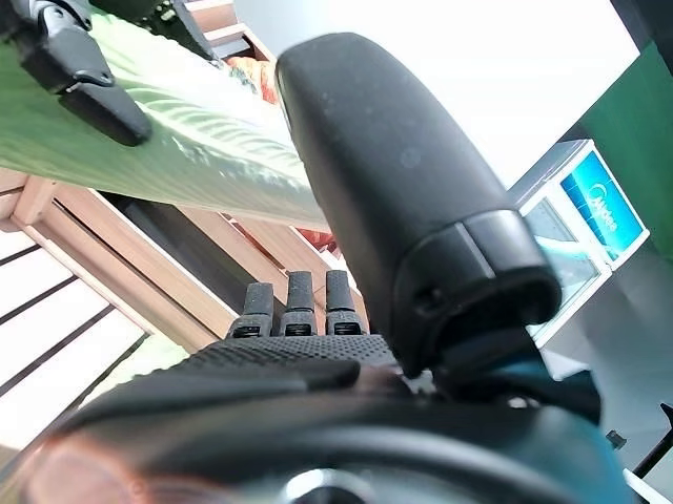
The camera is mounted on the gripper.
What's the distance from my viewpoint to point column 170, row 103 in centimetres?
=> 19.0
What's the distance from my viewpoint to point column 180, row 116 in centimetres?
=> 19.0
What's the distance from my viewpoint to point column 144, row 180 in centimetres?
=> 19.6
